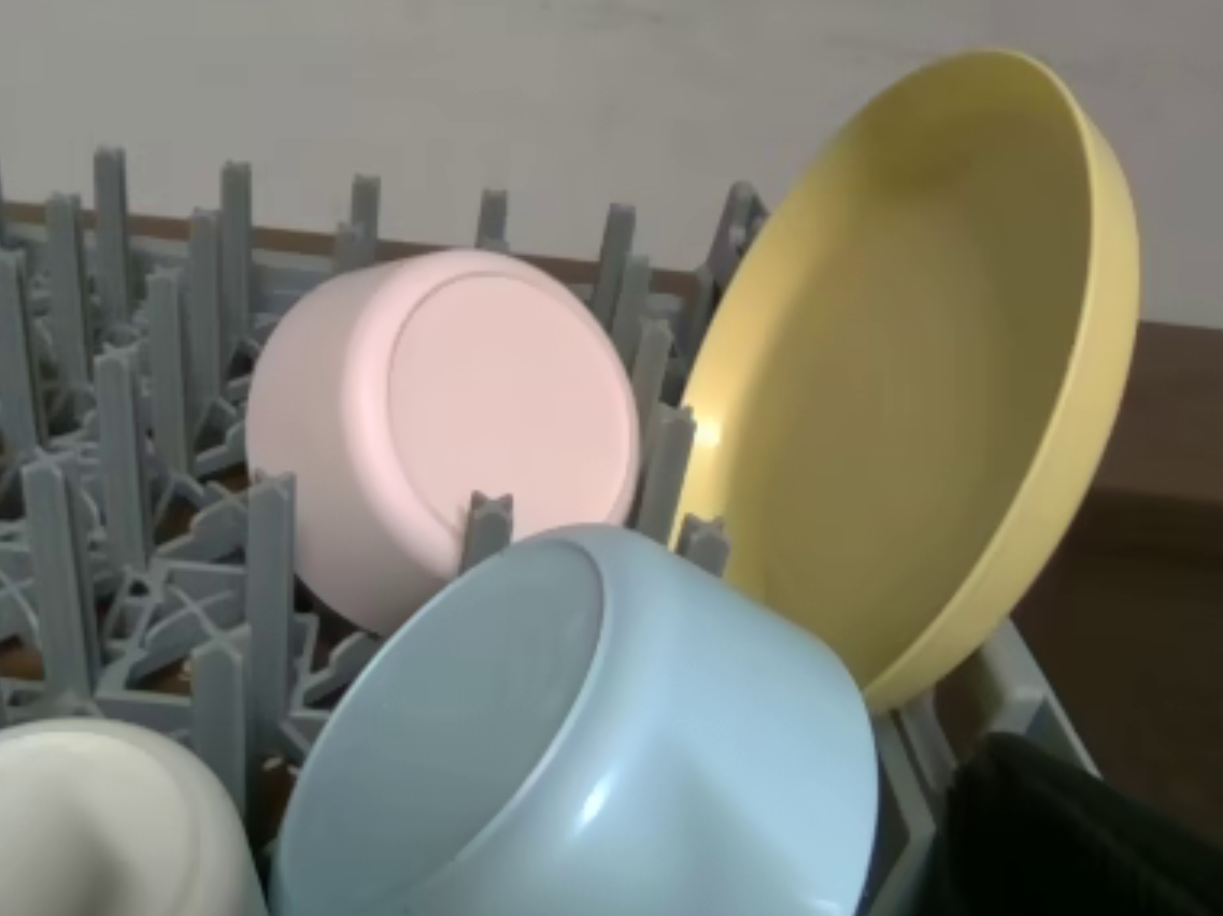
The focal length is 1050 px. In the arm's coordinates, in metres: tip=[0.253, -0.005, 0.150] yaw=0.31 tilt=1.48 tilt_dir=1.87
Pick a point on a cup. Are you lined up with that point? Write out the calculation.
Cup: at (98, 862)
Where the gripper would land if it went straight down: below the picture
Offset right in the picture ≈ -0.043 m
Offset up in the picture ≈ 0.025 m
Picture right, in the arm's axes = (cos(yaw), sin(yaw)) = (cos(0.31), sin(0.31)) = (0.952, 0.305)
Picture up, in the arm's axes = (-sin(yaw), cos(yaw)) = (-0.305, 0.952)
Move = offset right × picture right + offset up × picture up = -0.043 × (0.952, 0.305) + 0.025 × (-0.305, 0.952) = (-0.049, 0.011) m
Target = tip + move = (0.253, -0.005) + (-0.049, 0.011) = (0.204, 0.006) m
Distance to move = √((-0.049)² + 0.011²) = 0.050 m
Lined up (within 0.02 m)? 0.050 ≥ 0.02, so no
